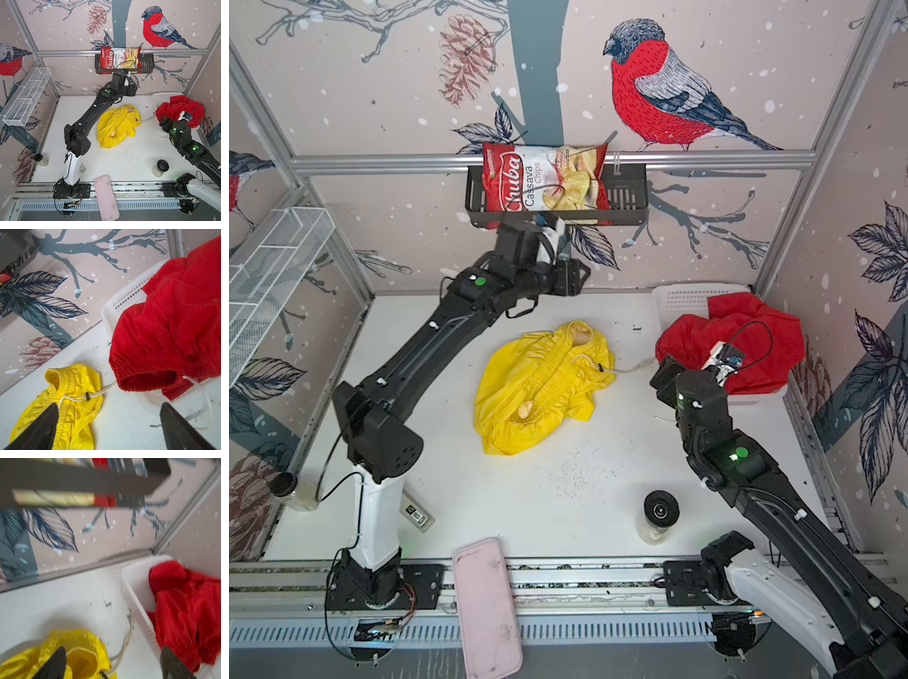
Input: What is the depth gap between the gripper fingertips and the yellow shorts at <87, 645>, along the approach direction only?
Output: roughly 135mm
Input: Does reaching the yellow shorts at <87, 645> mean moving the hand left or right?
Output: left
